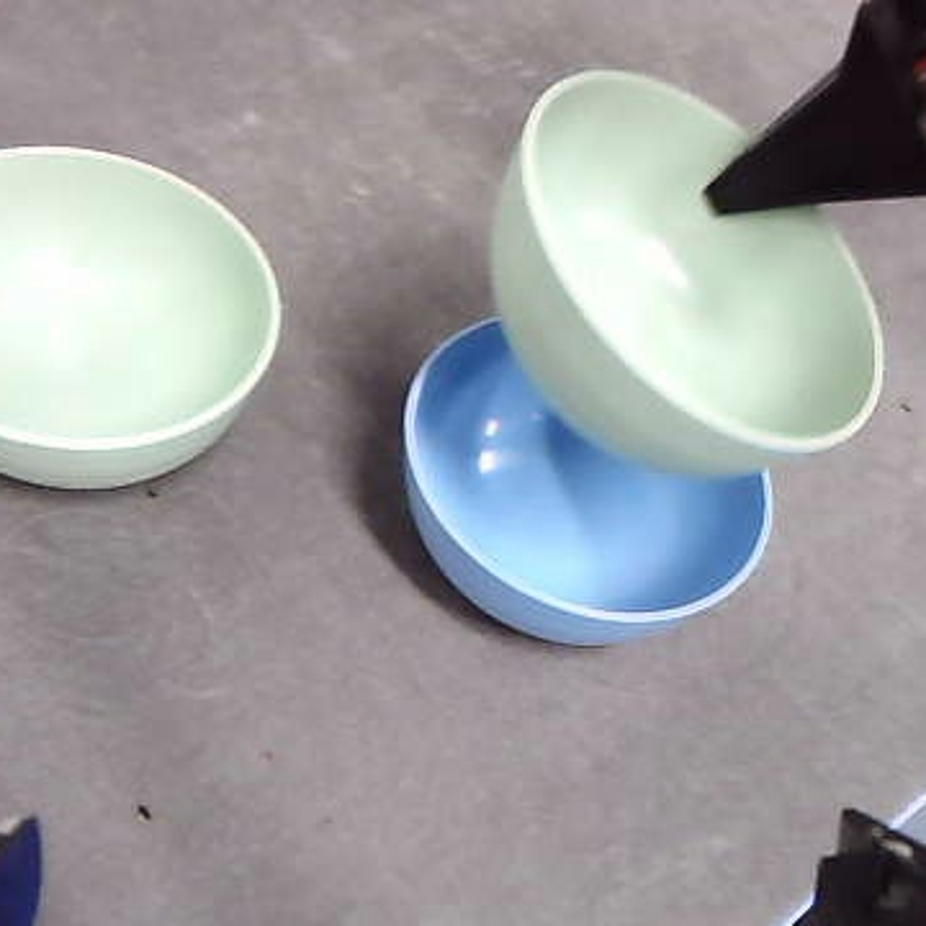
Operator: How far forward must the end effector still travel before its fingertips come level with the blue bowl seen at (x=590, y=528)?
Robot: 32.3 cm
Operator: Must the end effector translate rightward to align with the blue bowl seen at (x=590, y=528)? (Y/N)
Robot: Y
